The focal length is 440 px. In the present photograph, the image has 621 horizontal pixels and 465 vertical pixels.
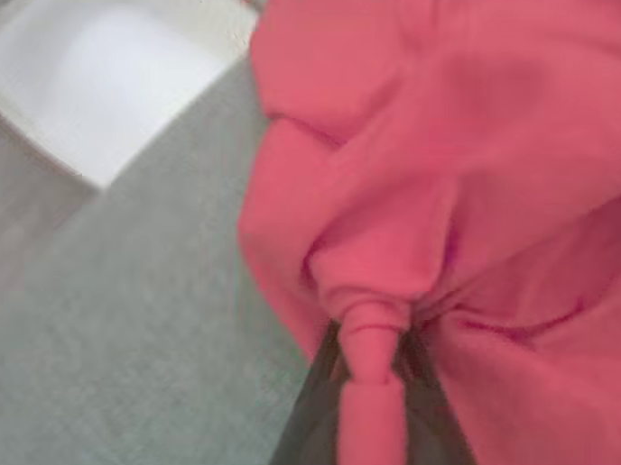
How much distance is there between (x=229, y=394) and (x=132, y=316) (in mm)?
37

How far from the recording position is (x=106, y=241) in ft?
0.473

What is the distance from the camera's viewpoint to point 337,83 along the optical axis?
14.0 cm

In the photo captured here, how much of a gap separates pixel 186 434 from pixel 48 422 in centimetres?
4.0

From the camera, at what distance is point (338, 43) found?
0.147 meters

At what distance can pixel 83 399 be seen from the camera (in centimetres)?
12.7

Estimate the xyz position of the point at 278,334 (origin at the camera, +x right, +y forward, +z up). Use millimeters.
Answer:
(-9, 125, -29)

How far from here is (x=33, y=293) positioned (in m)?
0.141

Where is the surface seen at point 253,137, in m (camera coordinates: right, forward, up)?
(-0.018, 0.151, 0.030)

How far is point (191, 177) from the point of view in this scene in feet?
0.488

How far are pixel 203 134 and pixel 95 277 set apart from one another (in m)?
0.056

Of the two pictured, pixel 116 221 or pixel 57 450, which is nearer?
pixel 57 450

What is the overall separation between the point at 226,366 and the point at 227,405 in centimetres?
1.1

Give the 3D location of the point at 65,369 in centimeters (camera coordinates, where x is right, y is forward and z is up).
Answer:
(-7.0, 13.1, -4.0)

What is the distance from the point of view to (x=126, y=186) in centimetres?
15.1

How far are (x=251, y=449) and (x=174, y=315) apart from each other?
0.044 m

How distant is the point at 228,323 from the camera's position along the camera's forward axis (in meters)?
0.129

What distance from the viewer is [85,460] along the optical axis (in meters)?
0.121
